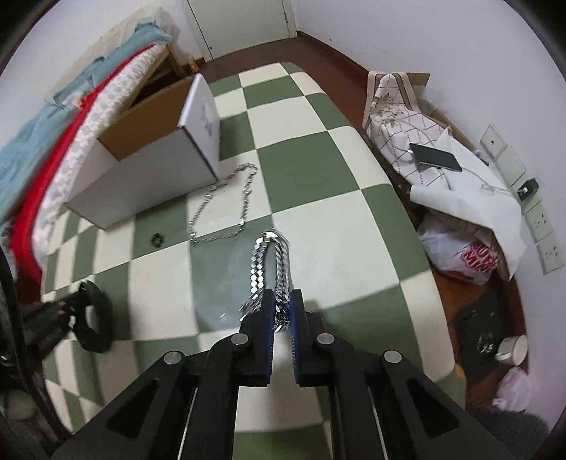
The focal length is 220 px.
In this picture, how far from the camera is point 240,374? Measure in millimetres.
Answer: 60 millimetres
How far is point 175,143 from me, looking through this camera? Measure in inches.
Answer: 5.7 inches
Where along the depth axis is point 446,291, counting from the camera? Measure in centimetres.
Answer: 49.9 centimetres
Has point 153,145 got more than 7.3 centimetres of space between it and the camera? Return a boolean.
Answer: True
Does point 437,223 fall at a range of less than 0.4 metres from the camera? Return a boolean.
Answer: False
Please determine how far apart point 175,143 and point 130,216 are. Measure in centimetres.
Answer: 12.2 centimetres
